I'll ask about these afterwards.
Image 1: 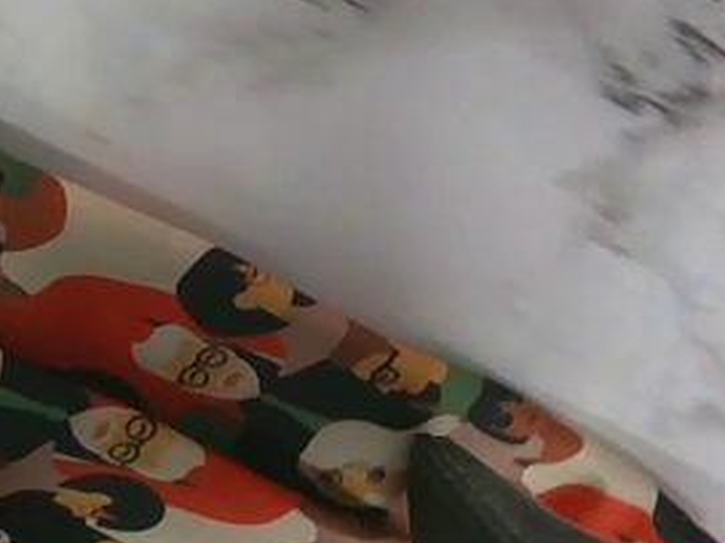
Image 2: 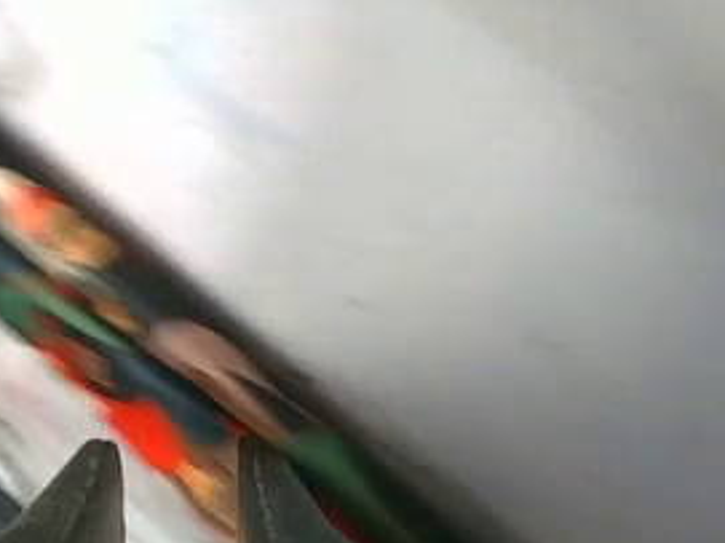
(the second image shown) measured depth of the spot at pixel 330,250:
11.5 centimetres
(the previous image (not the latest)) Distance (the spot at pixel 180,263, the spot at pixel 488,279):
4.2 centimetres
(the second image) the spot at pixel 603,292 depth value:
9.1 centimetres
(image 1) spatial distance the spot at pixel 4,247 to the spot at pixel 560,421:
8.6 centimetres
